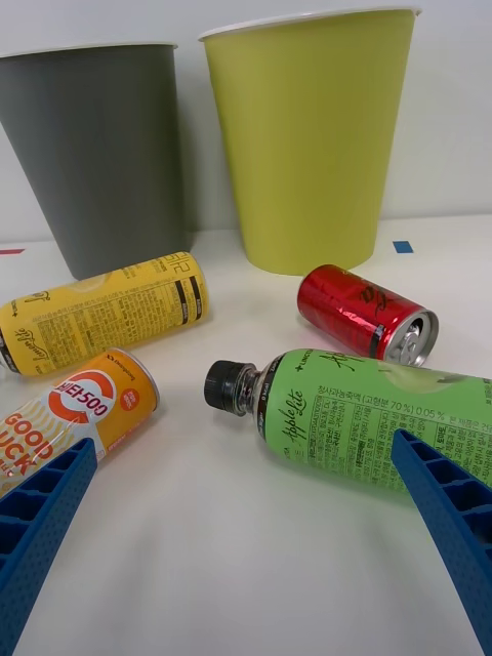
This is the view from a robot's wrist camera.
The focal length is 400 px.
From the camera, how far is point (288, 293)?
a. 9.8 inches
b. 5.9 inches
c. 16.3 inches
c. 16.3 inches
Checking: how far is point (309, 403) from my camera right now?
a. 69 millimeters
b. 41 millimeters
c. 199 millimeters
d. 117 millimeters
c. 199 millimeters
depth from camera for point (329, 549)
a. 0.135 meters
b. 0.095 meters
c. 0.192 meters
c. 0.192 meters
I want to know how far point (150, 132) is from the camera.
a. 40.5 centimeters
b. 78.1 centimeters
a. 40.5 centimeters
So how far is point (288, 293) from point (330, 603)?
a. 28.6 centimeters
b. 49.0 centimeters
a. 28.6 centimeters
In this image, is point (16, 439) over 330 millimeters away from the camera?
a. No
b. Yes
a. No
